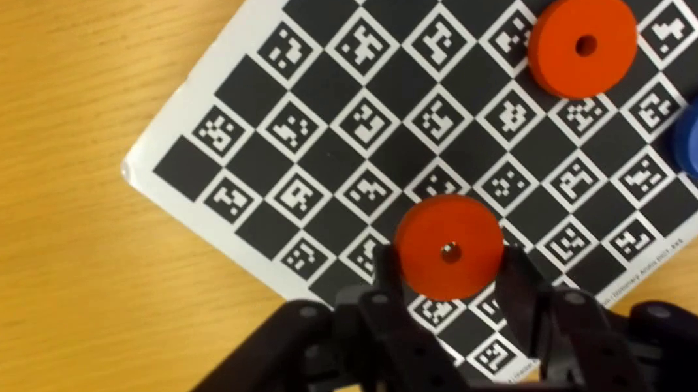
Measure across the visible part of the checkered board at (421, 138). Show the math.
Actual span: about 20.7 cm
Edges: (140, 138), (668, 138)
Span in pixels = 668 - 140 = 528 px
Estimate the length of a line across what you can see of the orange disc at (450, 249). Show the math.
Actual span: about 3.7 cm
Edges: (436, 196), (464, 298)
Span in pixels = sqrt((464 - 436)^2 + (298 - 196)^2) = 106 px
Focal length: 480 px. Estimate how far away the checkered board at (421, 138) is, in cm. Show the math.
Depth = focal length * actual span / span in pixels = 480 * 20.7 / 528 = 18.8 cm
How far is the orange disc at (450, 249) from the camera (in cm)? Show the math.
Depth = focal length * actual span / span in pixels = 480 * 3.7 / 106 = 16.8 cm
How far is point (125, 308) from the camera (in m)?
0.229
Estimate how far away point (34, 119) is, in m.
0.203
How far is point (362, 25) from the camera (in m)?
0.173
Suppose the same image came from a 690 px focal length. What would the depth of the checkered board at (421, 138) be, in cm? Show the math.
Depth = focal length * actual span / span in pixels = 690 * 20.7 / 528 = 27.1 cm
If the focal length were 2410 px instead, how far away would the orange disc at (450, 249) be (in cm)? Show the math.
Depth = focal length * actual span / span in pixels = 2410 * 3.7 / 106 = 84.1 cm
